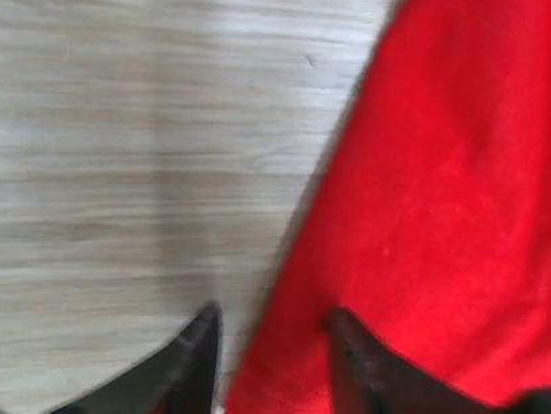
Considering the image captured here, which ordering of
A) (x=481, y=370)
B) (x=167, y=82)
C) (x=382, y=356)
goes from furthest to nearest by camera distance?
(x=481, y=370) → (x=167, y=82) → (x=382, y=356)

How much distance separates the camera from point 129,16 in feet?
0.390

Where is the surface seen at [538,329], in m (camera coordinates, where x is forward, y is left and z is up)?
(0.175, -0.090, -0.042)

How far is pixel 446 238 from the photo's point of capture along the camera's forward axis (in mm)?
154

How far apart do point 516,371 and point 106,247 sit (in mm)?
144

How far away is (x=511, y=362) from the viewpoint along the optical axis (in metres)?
0.179

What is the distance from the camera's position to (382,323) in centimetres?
15.9

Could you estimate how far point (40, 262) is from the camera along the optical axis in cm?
13.3

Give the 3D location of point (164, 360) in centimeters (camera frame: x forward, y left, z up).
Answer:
(9.9, 2.1, -2.9)

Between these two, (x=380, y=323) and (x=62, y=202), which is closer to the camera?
(x=62, y=202)

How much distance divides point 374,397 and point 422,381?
0.040 feet

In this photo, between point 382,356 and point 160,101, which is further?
point 160,101

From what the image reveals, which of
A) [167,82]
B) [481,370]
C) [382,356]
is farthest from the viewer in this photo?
[481,370]

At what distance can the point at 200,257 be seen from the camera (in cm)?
14.3

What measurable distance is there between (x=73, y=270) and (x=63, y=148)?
0.105ft

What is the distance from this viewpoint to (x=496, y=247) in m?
0.159

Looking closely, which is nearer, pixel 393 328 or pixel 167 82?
pixel 167 82

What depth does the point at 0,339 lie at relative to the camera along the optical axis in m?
0.137

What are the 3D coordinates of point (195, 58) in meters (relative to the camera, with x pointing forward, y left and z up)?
(0.125, 0.018, 0.034)

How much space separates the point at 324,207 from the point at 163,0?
0.205 ft

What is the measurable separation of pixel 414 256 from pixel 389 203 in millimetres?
20

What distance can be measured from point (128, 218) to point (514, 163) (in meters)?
0.106

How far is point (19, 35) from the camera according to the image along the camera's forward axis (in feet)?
0.377
